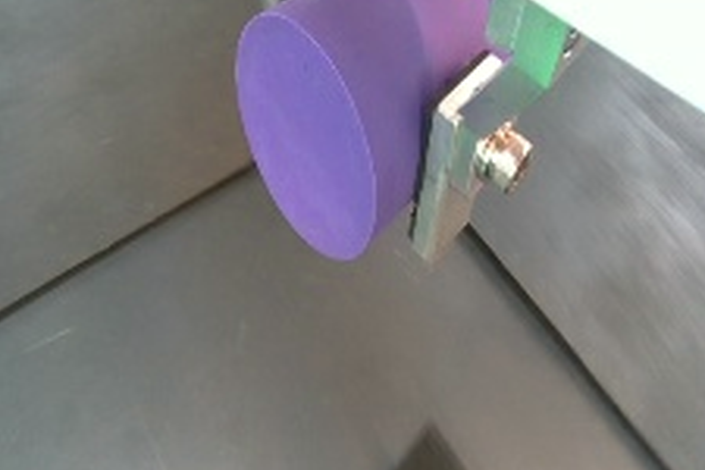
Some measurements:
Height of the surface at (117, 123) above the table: 50 mm
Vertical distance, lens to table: 297 mm
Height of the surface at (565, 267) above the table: 30 mm
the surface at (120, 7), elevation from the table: 89 mm
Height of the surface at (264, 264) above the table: 0 mm
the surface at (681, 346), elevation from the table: 43 mm
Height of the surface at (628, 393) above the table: 16 mm
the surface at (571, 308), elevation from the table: 21 mm
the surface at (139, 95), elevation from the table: 56 mm
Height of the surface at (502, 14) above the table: 239 mm
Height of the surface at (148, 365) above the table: 0 mm
